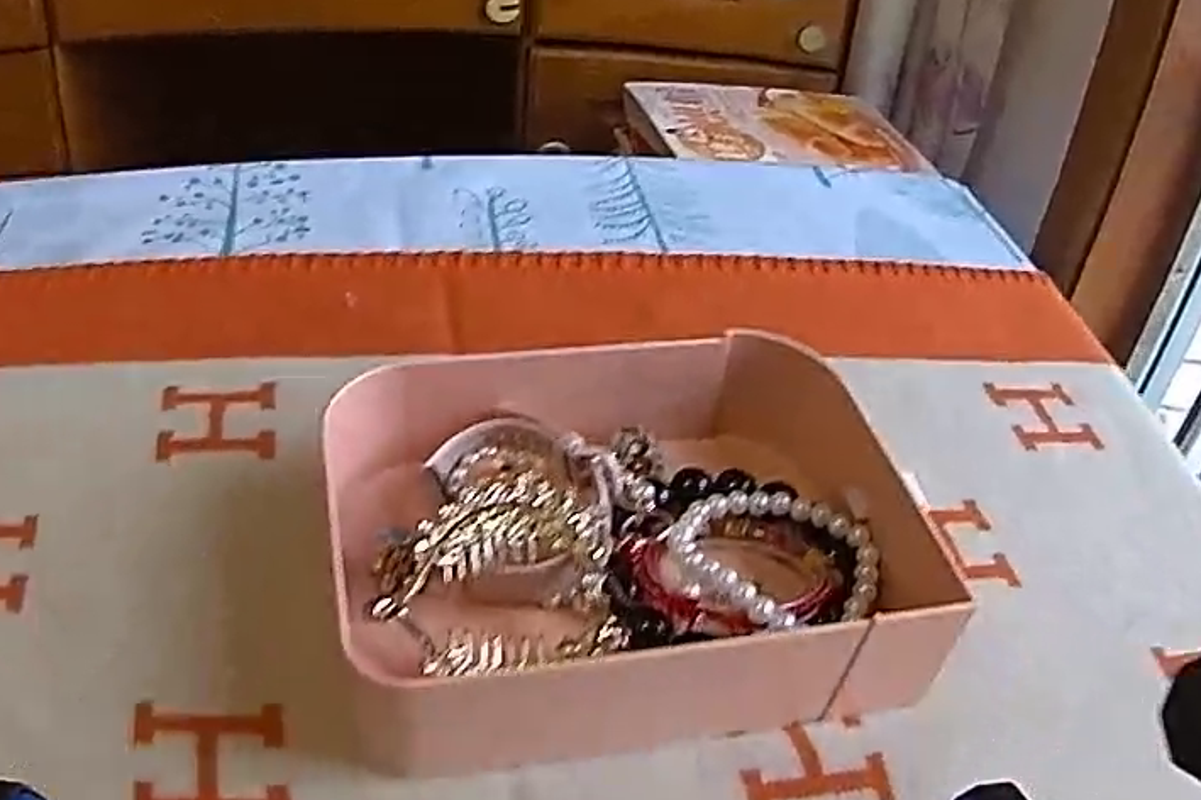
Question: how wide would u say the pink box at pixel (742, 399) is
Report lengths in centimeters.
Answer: 18.7 cm

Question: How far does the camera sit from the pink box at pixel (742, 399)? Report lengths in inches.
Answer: 14.8 in

